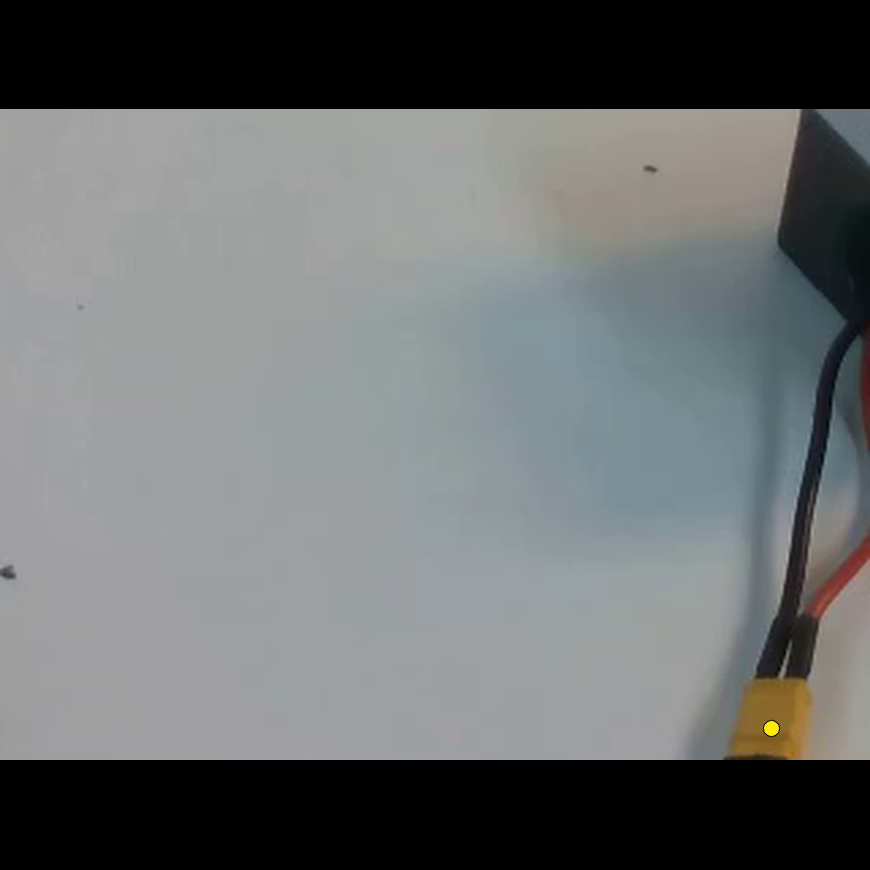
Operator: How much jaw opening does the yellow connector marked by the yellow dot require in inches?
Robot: 0.4 in
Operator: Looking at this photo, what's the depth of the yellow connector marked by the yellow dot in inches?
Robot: 9.8 in
